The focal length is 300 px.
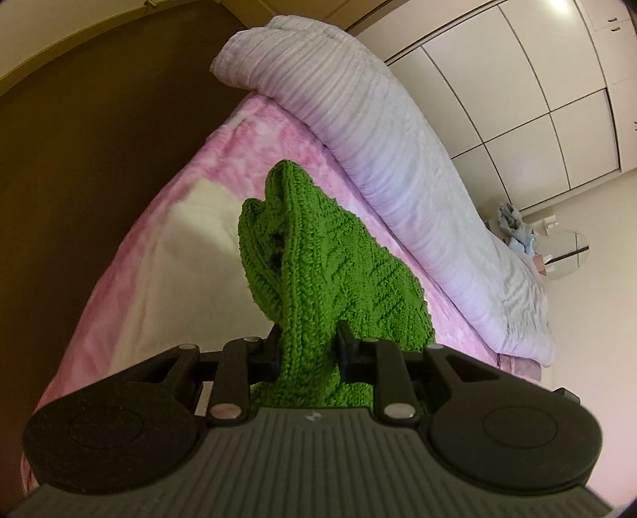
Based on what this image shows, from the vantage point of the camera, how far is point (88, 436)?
42 millimetres

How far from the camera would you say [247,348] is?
9.9cm

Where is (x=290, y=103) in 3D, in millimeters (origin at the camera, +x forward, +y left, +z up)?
(532, 43, 304)

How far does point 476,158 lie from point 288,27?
194.8cm

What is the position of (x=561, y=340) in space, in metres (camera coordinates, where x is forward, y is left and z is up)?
(1.540, -1.804, -0.597)

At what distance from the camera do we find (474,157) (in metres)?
1.941

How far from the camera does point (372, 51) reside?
151.4 cm

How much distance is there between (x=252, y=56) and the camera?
47.4 centimetres

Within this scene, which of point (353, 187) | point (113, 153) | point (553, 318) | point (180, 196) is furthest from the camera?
point (553, 318)

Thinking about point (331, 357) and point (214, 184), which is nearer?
point (331, 357)

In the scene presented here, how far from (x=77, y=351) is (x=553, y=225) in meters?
2.914

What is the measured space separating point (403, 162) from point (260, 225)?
0.566 metres

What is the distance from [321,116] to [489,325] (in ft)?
3.245

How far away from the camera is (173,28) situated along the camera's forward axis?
3.551 ft

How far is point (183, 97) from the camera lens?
1.067 metres

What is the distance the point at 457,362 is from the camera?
8.3 centimetres

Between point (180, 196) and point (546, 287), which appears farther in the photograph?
point (546, 287)

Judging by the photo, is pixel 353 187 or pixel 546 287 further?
pixel 546 287

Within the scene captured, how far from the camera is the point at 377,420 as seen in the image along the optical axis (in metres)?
0.060

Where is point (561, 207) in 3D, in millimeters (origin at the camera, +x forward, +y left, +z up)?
(1958, -2238, 448)

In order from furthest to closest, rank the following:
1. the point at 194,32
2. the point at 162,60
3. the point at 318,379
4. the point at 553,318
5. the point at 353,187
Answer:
1. the point at 553,318
2. the point at 194,32
3. the point at 162,60
4. the point at 353,187
5. the point at 318,379

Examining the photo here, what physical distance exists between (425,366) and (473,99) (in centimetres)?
211.8

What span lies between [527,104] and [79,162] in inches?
96.81
